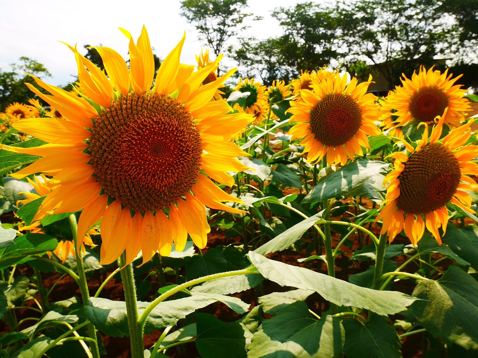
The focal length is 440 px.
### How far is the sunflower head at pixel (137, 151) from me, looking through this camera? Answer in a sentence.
The distance from the camera to the sunflower head at pixel (137, 151) is 47.1 cm.

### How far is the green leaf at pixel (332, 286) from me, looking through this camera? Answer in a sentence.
The distance from the camera to the green leaf at pixel (332, 286) is 44.4 cm.

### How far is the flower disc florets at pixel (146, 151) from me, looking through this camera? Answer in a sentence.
The distance from the camera to the flower disc florets at pixel (146, 151) is 47.5 cm.

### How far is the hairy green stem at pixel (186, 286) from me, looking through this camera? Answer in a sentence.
The distance from the camera to the hairy green stem at pixel (186, 286) is 49.0 cm.

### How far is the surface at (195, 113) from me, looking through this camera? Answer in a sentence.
The distance from the camera to the surface at (195, 113) is 52.8 cm.

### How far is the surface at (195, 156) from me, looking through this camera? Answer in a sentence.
The distance from the camera to the surface at (195, 156) is 51.7 cm.

